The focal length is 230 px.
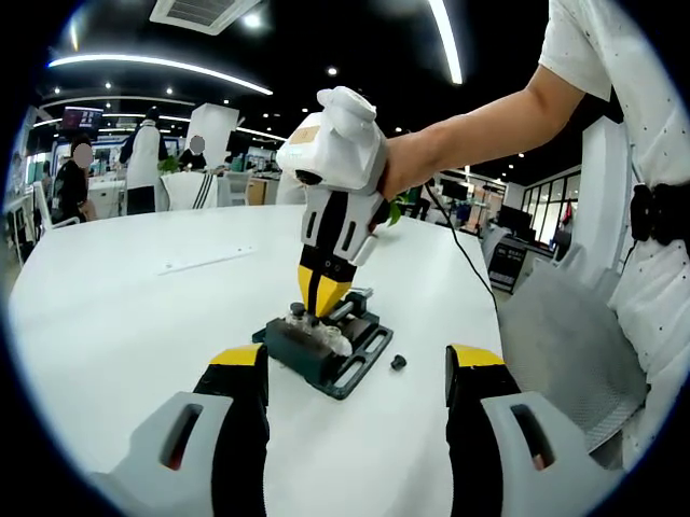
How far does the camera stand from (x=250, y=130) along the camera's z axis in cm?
550.1

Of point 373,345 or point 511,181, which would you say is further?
point 511,181

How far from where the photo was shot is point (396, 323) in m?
0.360

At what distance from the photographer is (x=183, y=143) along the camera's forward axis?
4.351 meters

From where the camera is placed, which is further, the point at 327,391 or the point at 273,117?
the point at 273,117

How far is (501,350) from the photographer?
0.996 ft

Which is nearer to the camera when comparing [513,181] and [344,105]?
[344,105]

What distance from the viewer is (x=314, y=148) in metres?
0.157

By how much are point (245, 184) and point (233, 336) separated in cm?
344.5

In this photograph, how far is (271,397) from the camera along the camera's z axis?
179 mm

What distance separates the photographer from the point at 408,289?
505mm

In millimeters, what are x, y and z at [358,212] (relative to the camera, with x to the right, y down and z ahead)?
(5, -34, 203)

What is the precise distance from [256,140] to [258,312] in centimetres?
670.9

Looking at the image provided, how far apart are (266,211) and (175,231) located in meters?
0.580

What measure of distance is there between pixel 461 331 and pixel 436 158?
302 mm

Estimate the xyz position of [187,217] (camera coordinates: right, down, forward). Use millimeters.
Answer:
(-673, -138, 740)

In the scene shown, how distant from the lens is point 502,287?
8.918 ft

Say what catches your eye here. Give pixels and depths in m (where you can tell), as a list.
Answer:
- vise (345, 369): 0.238 m
- white shirt (650, 108)
